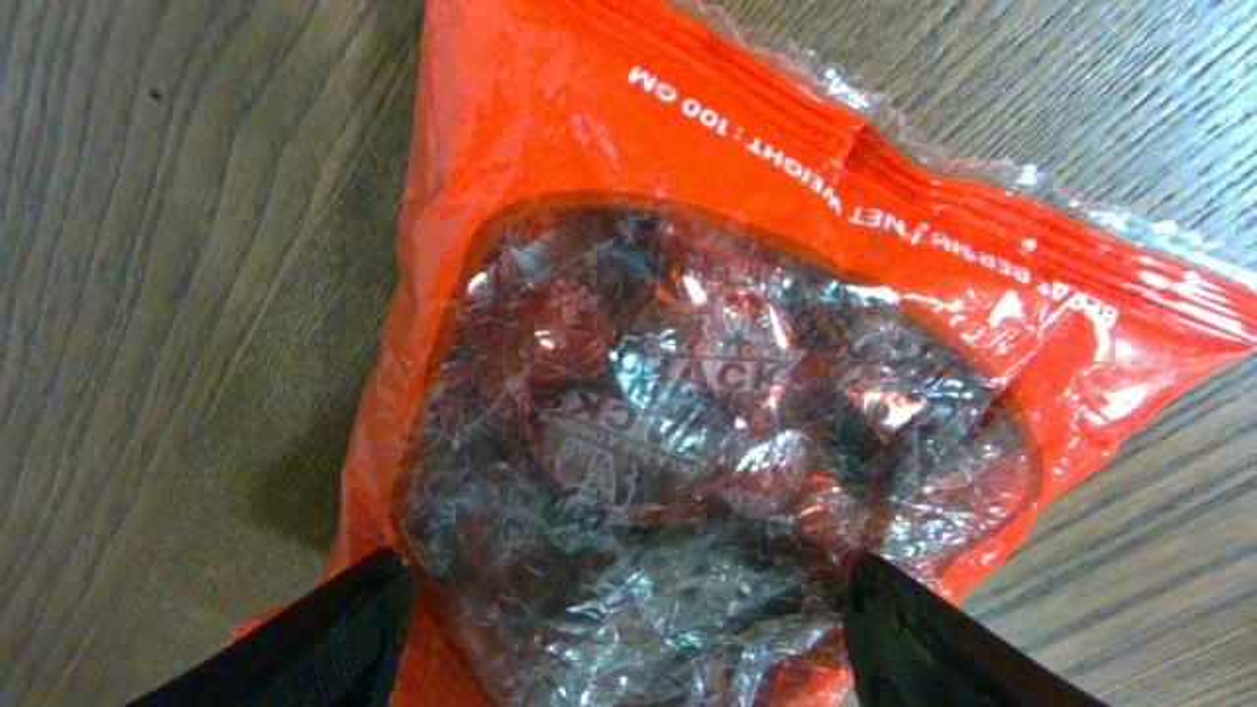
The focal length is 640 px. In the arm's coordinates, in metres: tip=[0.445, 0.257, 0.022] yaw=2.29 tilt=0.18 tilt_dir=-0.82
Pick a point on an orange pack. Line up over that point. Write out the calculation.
Orange pack: at (766, 354)
Spot straight below the gripper: (621, 585)
Error right in the picture ≈ 0.017 m
Error up in the picture ≈ 0.038 m
Picture right, in the arm's axes = (cos(yaw), sin(yaw)) = (cos(2.29), sin(2.29)) = (-0.659, 0.752)
Picture up, in the arm's axes = (-sin(yaw), cos(yaw)) = (-0.752, -0.659)
Move = error right × picture right + error up × picture up = 0.017 × (-0.659, 0.752) + 0.038 × (-0.752, -0.659) = (-0.040, -0.012) m
Goal = tip + move = (0.445, 0.257) + (-0.040, -0.012) = (0.405, 0.245) m
Length of the move = √((-0.040)² + (-0.012)²) = 0.042 m
Lined up before the move (within 0.02 m)? 0.042 ≥ 0.02, so no
